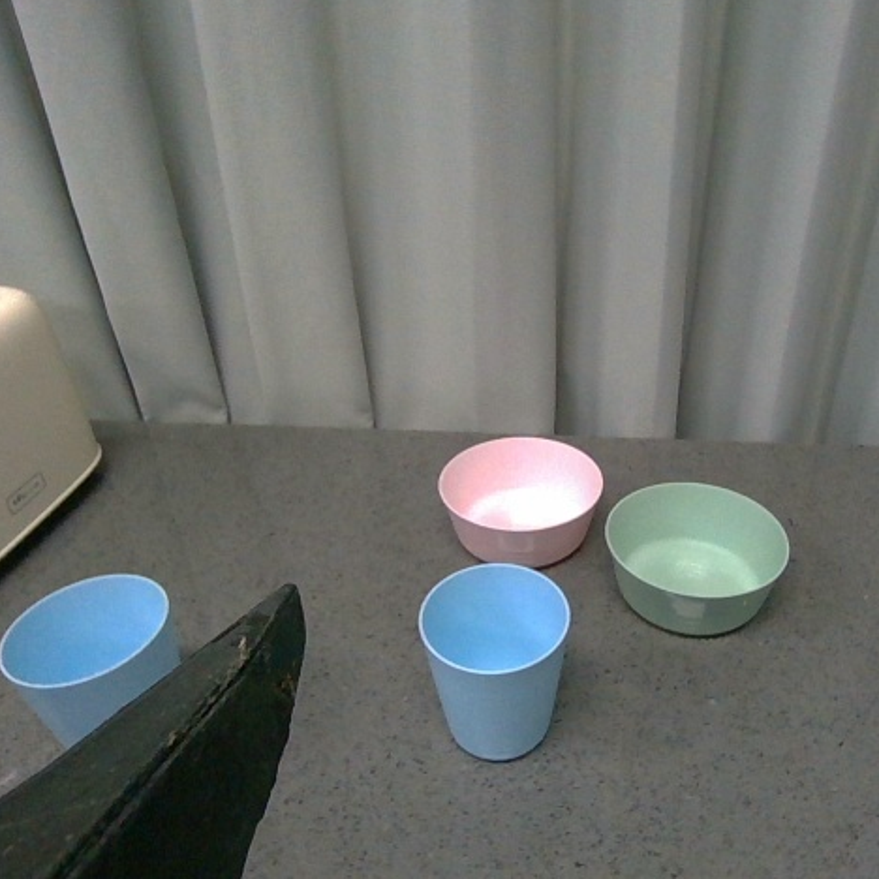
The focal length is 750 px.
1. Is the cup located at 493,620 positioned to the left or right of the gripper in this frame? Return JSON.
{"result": "left"}
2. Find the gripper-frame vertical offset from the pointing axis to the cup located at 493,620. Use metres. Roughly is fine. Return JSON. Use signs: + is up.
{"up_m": -0.23}
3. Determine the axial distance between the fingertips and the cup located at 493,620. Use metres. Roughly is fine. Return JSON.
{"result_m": 0.24}
